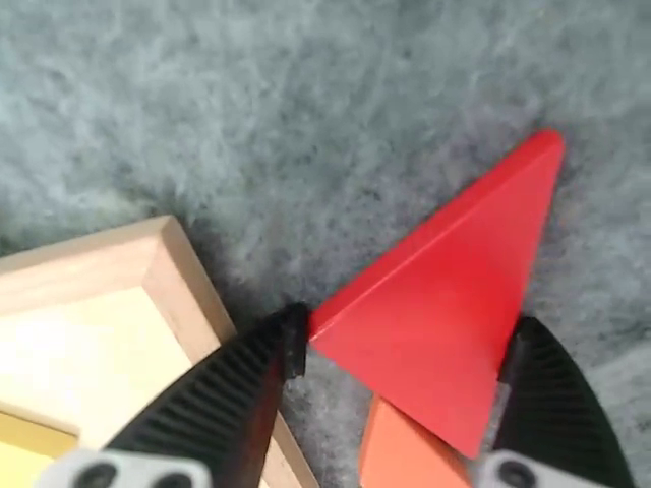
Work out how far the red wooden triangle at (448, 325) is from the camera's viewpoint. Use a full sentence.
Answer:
The camera is separated from the red wooden triangle at (448, 325) by 4.2 inches.
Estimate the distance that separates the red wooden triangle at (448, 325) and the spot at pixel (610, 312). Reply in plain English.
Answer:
Straight-line distance, the red wooden triangle at (448, 325) to the spot at pixel (610, 312): 1.6 inches.
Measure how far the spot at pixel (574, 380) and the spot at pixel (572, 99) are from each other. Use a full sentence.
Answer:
A straight line from the spot at pixel (574, 380) to the spot at pixel (572, 99) would be 2.2 inches long.
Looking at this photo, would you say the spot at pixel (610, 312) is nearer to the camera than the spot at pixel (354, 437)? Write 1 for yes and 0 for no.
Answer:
1
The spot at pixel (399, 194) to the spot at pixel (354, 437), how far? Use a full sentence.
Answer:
The spot at pixel (399, 194) and the spot at pixel (354, 437) are 3.2 inches apart.
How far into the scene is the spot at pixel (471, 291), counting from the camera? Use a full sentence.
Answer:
From the lens, the spot at pixel (471, 291) is about 4.0 inches away.
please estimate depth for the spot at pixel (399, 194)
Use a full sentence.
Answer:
The camera sees the spot at pixel (399, 194) at a depth of 3.9 inches.
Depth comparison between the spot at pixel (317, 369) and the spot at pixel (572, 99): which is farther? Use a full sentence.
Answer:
Of the spot at pixel (317, 369) and the spot at pixel (572, 99), the more remote from the camera is the spot at pixel (317, 369).
